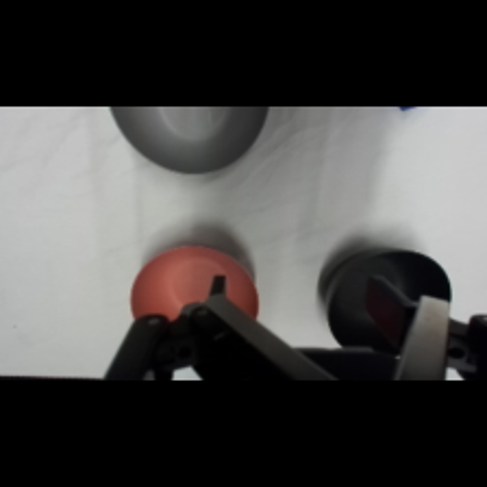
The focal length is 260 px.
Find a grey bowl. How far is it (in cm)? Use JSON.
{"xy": [181, 140], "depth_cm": 34.1}
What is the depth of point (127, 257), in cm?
39.8
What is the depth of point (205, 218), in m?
0.384
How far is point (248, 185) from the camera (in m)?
0.371
